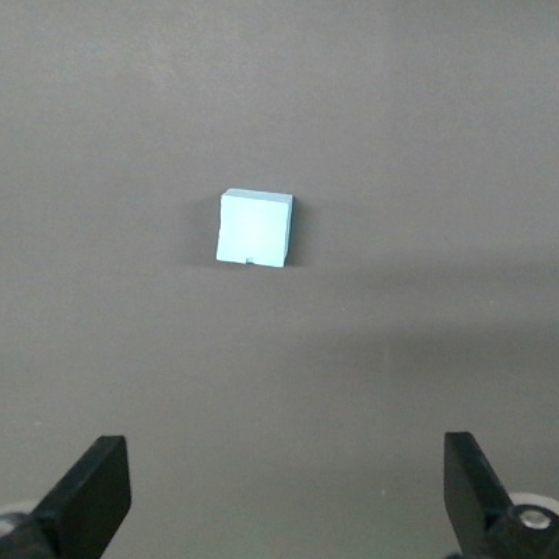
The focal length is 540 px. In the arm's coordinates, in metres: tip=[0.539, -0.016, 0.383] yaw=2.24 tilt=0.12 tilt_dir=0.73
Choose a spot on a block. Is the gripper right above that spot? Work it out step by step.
Block: pixel (255, 217)
Going straight down, the gripper lands at: (309, 246)
Offset right in the picture ≈ -0.046 m
Offset up in the picture ≈ 0.039 m
Picture right, in the arm's axes = (cos(yaw), sin(yaw)) = (cos(2.24), sin(2.24)) = (-0.620, 0.784)
Picture up, in the arm's axes = (-sin(yaw), cos(yaw)) = (-0.784, -0.620)
Move = offset right × picture right + offset up × picture up = -0.046 × (-0.620, 0.784) + 0.039 × (-0.784, -0.620) = (-0.002, -0.060) m
Target = tip + move = (0.539, -0.016) + (-0.002, -0.060) = (0.537, -0.076) m
Distance to move = √((-0.002)² + (-0.060)²) = 0.060 m
Lined up (within 0.02 m)? 0.060 ≥ 0.02, so no
